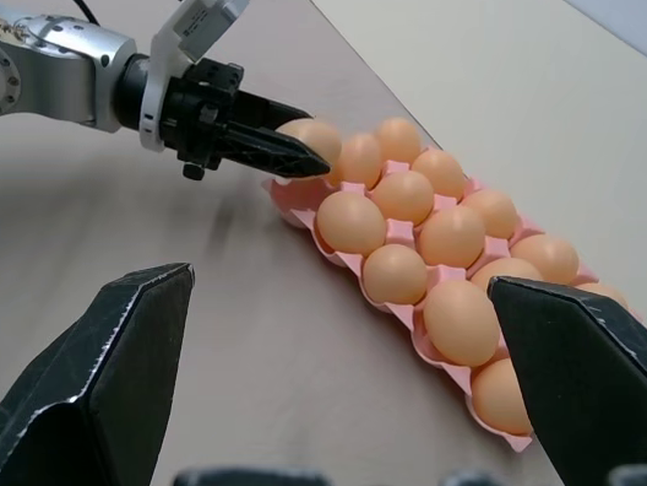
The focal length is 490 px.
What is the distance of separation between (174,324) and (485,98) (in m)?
0.491

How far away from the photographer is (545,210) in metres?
0.401

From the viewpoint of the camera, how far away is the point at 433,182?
347mm

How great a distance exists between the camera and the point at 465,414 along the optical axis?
27.7cm

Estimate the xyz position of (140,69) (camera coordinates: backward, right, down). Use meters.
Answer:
(-0.290, -0.111, -0.105)

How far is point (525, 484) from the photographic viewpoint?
255 mm

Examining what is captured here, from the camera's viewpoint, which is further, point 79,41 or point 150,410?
point 79,41

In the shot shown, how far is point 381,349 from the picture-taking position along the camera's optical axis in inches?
11.75

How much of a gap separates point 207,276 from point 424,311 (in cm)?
13.8

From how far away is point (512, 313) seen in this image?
3.78 inches

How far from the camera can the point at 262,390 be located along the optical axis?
0.875 feet

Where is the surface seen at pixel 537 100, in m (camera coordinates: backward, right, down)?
(-0.521, 0.227, -0.152)

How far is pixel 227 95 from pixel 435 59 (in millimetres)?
341

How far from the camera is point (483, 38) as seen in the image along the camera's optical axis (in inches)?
23.95

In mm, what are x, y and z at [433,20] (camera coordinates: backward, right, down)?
(-626, 140, -284)

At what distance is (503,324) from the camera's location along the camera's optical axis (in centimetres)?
10.0

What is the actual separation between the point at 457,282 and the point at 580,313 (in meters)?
0.208

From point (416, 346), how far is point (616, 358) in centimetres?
21.1

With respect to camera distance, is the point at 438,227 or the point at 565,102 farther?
the point at 565,102

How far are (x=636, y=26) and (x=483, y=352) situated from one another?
59.5 cm

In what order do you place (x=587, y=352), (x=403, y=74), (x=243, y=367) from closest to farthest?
1. (x=587, y=352)
2. (x=243, y=367)
3. (x=403, y=74)

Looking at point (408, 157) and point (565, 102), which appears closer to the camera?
point (408, 157)

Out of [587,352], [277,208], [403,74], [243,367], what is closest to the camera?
[587,352]
